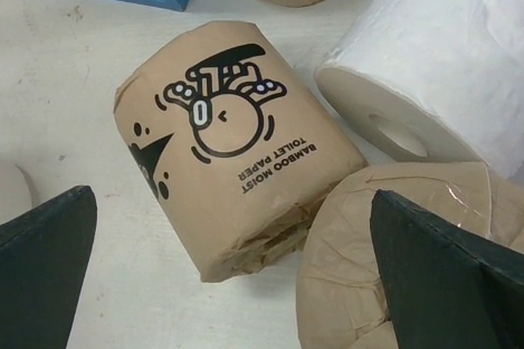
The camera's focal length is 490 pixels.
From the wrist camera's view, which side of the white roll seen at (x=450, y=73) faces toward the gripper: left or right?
left

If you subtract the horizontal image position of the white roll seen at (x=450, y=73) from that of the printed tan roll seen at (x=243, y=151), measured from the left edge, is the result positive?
no

